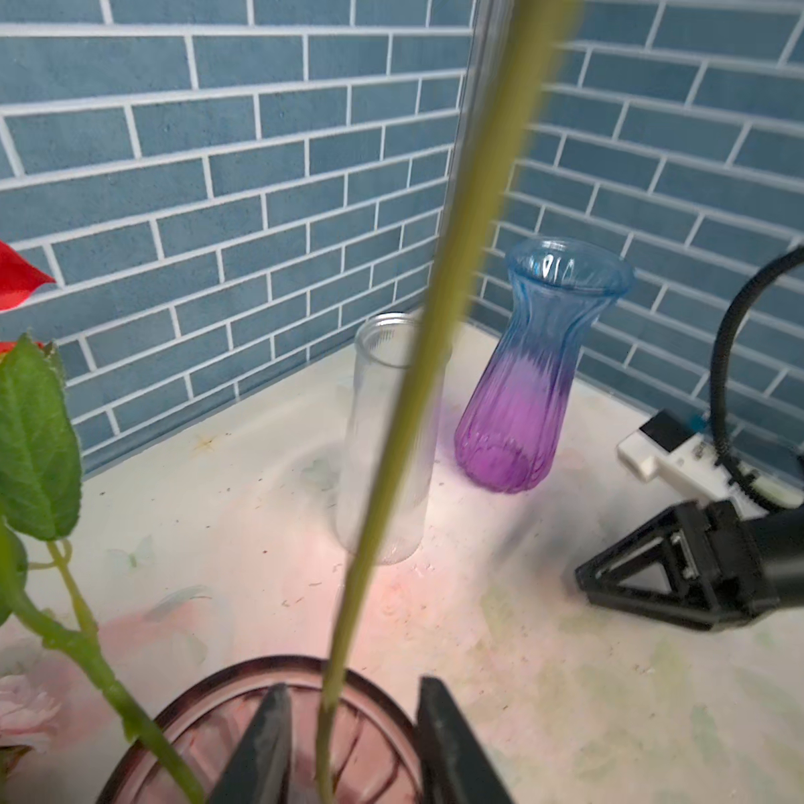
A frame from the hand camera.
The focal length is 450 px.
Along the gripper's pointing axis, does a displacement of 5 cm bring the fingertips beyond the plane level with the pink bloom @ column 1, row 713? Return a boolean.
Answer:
False
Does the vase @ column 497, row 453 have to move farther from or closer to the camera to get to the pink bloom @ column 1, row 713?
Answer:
closer
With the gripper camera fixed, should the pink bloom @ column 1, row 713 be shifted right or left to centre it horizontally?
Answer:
right
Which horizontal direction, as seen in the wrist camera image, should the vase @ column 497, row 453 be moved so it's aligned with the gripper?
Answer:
left
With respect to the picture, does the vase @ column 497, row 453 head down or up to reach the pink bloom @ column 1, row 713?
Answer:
down
